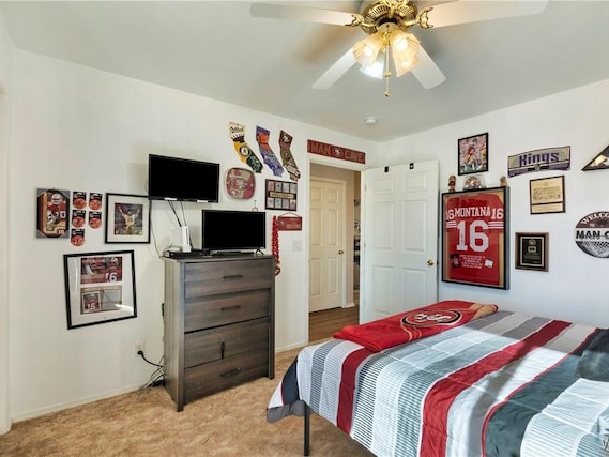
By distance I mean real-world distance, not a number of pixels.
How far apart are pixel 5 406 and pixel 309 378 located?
1.89 metres

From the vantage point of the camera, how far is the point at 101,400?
7.77 ft

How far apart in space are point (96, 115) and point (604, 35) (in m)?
3.29

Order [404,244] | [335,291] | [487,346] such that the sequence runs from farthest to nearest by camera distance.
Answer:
[335,291], [404,244], [487,346]

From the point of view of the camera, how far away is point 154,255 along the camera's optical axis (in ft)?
8.54

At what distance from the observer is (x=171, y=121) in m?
2.69

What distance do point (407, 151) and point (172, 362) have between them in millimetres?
3213

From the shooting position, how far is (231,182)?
9.71 ft

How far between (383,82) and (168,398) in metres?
2.82

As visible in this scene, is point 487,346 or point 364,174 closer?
point 487,346

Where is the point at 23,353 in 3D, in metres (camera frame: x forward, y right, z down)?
(2.16, -1.79, 0.80)

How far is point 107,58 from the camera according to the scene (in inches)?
87.8

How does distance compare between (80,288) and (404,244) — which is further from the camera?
(404,244)

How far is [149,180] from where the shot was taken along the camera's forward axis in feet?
7.74

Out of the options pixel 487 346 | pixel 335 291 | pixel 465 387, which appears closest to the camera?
pixel 465 387

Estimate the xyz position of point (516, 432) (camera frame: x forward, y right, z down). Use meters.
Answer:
(0.91, 0.61, 0.59)

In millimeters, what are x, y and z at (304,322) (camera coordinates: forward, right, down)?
(3458, 7, 1003)

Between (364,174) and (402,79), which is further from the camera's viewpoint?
(364,174)

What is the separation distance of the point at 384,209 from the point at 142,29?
2.84 meters

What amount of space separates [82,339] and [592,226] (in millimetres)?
3847

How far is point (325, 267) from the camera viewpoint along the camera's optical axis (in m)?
5.12

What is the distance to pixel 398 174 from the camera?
368cm

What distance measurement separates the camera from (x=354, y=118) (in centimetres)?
325
